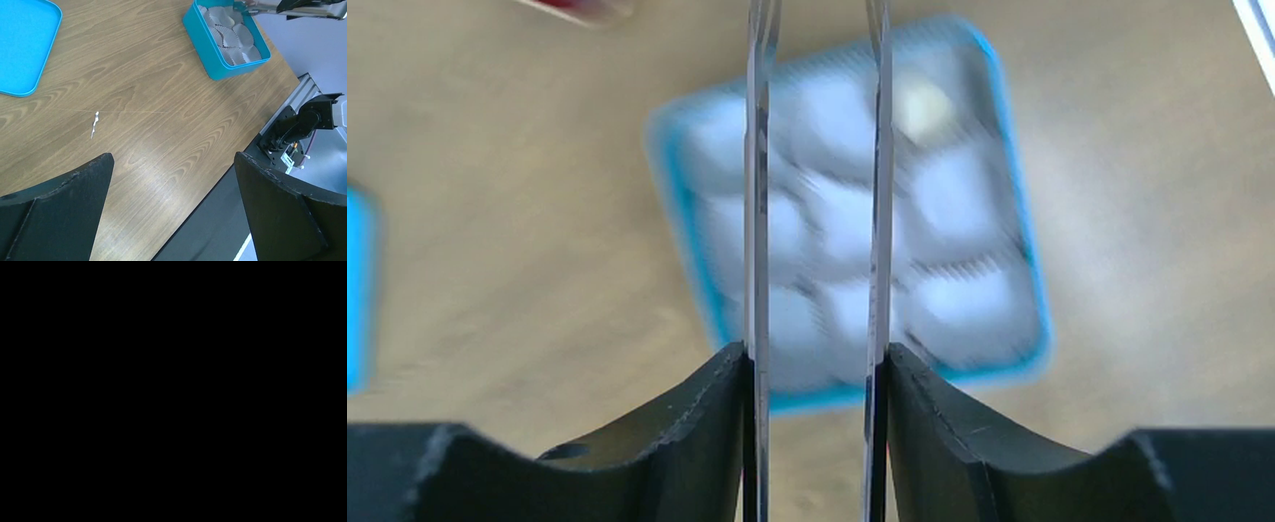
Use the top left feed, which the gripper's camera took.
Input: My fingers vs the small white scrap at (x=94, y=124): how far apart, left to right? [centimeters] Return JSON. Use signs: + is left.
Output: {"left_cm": 13.4}
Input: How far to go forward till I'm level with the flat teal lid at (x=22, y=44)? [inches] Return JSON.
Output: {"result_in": 9.6}
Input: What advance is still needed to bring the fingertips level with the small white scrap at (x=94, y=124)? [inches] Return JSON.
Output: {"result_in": 6.1}
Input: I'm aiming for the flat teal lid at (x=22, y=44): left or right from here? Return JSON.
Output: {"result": "left"}
